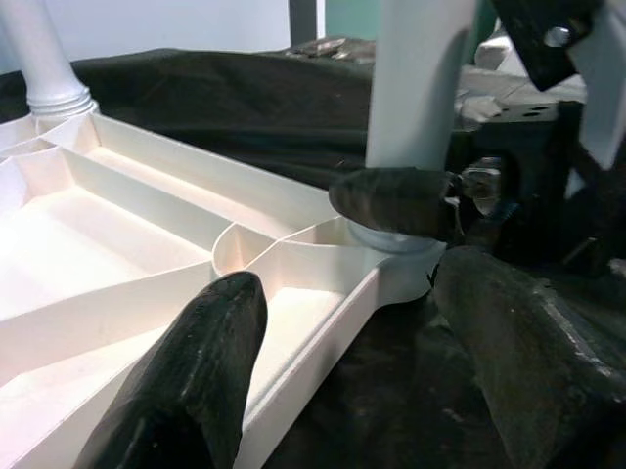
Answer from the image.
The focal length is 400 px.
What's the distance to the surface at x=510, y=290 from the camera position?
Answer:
2.9in.
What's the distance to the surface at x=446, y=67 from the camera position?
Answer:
5.7in.
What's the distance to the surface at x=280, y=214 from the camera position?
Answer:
9.8in.
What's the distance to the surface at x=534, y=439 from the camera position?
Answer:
2.5in.
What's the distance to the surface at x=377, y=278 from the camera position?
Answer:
7.2in.
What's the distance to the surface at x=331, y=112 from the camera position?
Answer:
14.5in.
